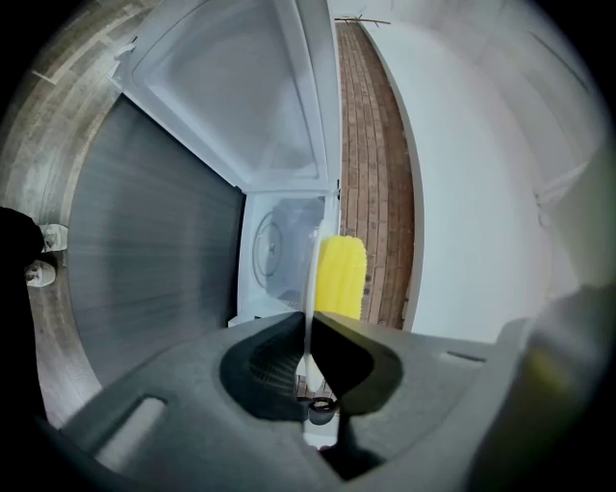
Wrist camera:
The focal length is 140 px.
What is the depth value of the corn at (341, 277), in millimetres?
Somewhere near 136 mm.
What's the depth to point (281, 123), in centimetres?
I'd say 14.8 cm.
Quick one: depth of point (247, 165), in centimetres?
About 23.7 cm.
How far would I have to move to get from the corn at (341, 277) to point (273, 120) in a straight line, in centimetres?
Just about 19.8 cm.
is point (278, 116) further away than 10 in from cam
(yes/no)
No
